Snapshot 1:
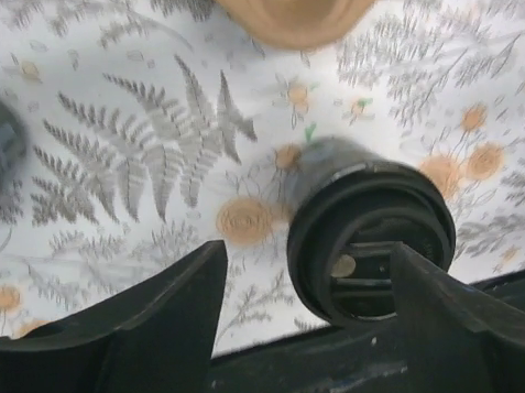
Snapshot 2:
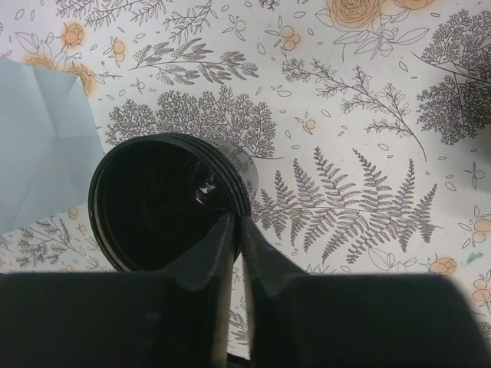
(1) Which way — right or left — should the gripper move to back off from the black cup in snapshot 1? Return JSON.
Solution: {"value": "left"}
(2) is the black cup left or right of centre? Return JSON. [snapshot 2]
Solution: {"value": "left"}
